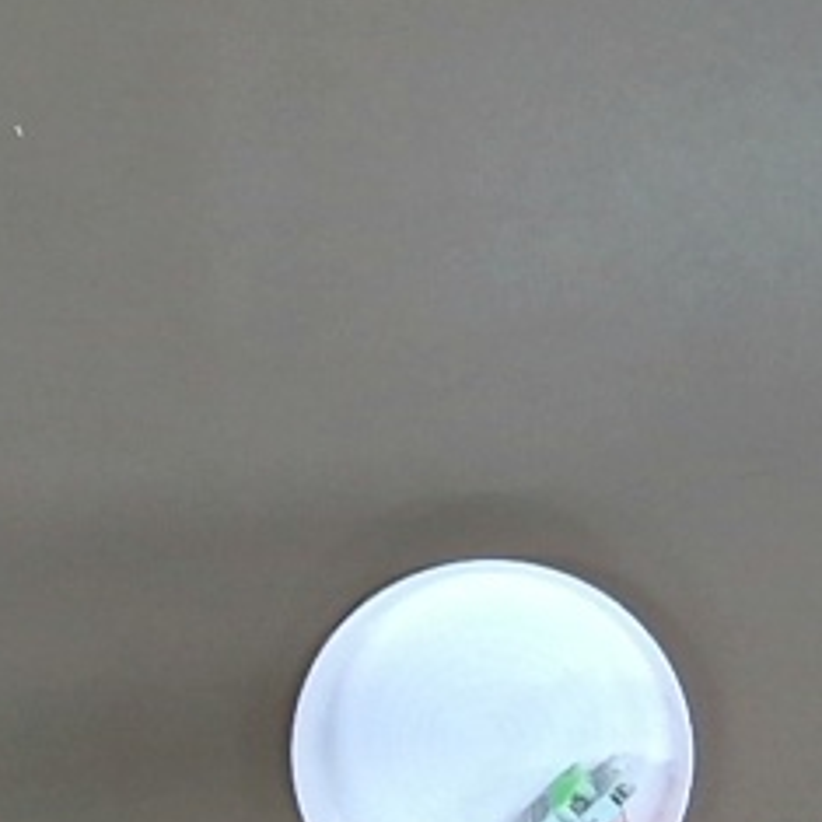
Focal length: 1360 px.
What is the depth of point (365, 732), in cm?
63.4
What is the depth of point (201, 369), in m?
0.623
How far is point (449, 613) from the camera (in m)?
0.626
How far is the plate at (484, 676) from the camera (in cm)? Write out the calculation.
Physical size ≈ 18.3 cm
Edges: (295, 753), (690, 753)
Apparent size = 690 − 295 = 395 px
Depth = focal length × physical size ÷ apparent size = 1360 × 18.3 ÷ 395 = 63.0 cm
